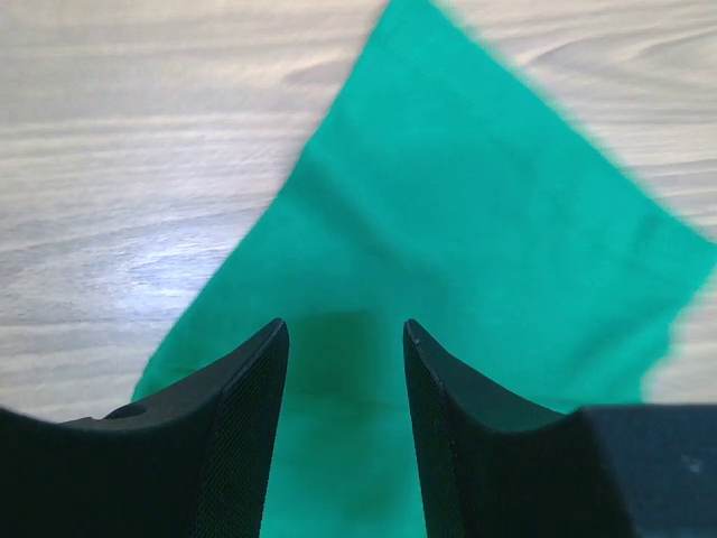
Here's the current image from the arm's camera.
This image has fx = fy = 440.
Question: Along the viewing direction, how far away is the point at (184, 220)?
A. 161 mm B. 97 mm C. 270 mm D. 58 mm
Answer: A

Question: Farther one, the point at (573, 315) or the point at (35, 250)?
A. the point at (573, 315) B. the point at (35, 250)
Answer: A

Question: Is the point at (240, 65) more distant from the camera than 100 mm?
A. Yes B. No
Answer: A

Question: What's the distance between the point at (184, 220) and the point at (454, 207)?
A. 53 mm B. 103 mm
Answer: B

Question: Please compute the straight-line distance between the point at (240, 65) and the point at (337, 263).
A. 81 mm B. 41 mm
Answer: A

